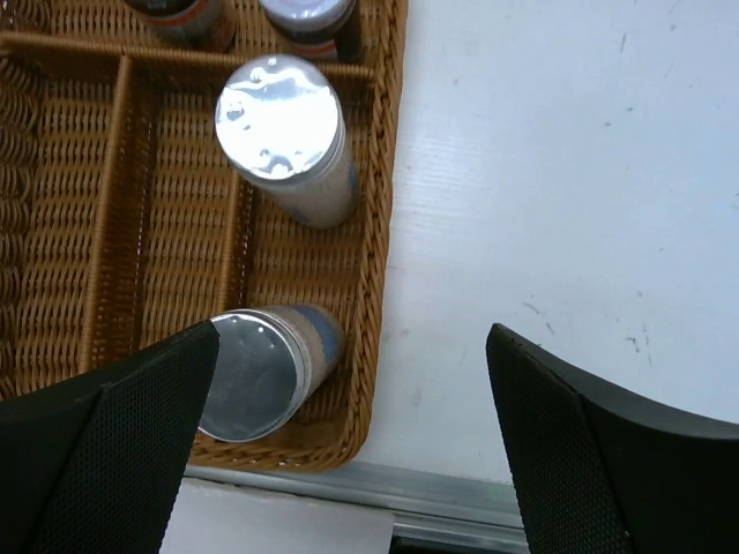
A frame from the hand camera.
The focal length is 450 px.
Measure pixel <83, 354> to pixel <655, 287>, straight line. (Unit: cm) Leave out the unit. -> 42.4
How much distance separates the camera from pixel <83, 354>, in cm? Leave out the unit. -> 29.4
Relative to the camera, is pixel <655, 287> farther off than pixel <29, 425>? -> Yes.
What is the Euclidean distance between pixel <344, 341> and pixel <377, 241>, in cm? Leave out the unit. -> 8.4
I'm trying to figure out how much farther back pixel <462, 440> is than pixel <377, 241>. Any idea, in cm? Leave out the unit. -> 5.7
Say whether pixel <293, 249> is located less than 70 cm from the camera that shot this. -> Yes.
